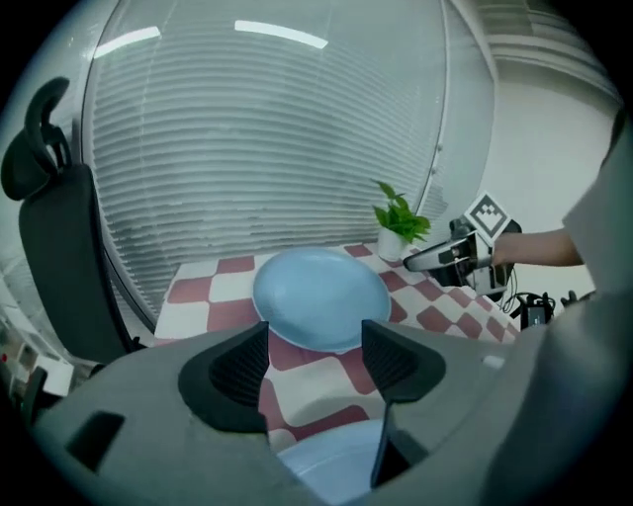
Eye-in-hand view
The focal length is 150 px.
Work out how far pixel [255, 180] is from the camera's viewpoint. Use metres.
0.31 metres.
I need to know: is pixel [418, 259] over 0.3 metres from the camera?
No.
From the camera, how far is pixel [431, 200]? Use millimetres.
632 millimetres.
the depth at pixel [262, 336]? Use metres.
0.08 metres.
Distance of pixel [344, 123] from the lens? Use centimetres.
31 centimetres.
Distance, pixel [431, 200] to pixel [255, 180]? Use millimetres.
802 millimetres.
